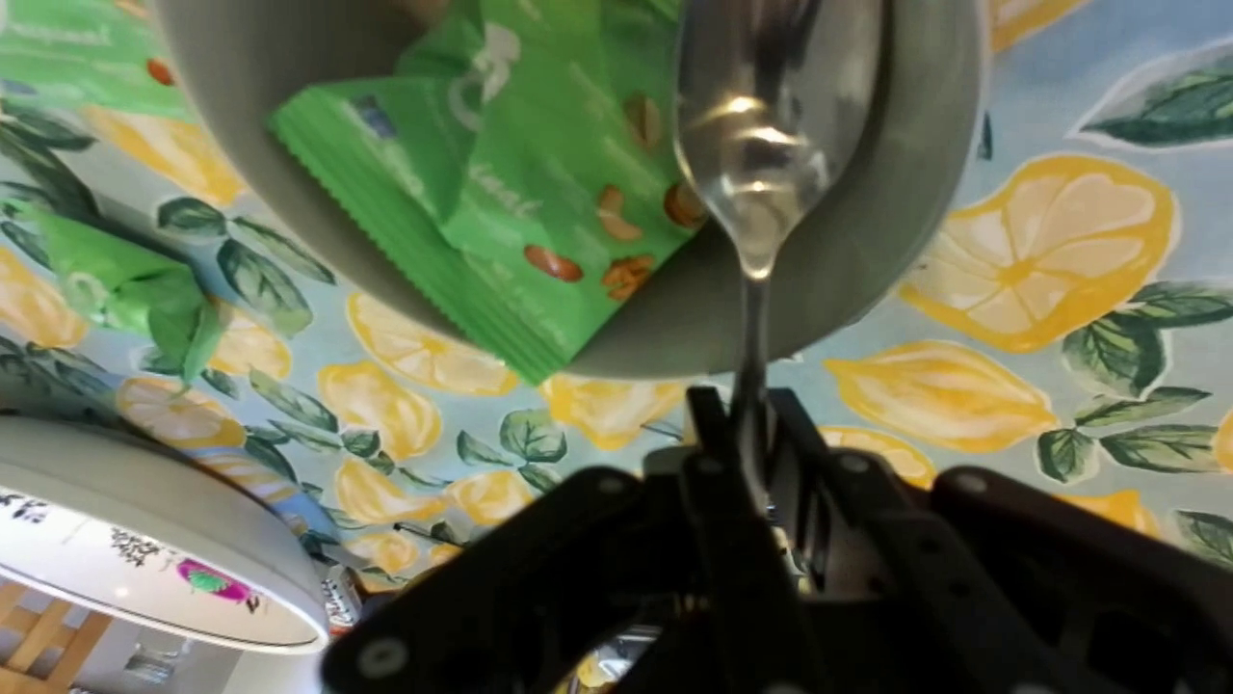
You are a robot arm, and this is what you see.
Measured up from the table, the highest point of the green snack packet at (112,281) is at 40 mm.
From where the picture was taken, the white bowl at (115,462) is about 422 mm away.
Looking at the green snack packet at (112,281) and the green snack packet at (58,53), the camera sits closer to the green snack packet at (58,53).
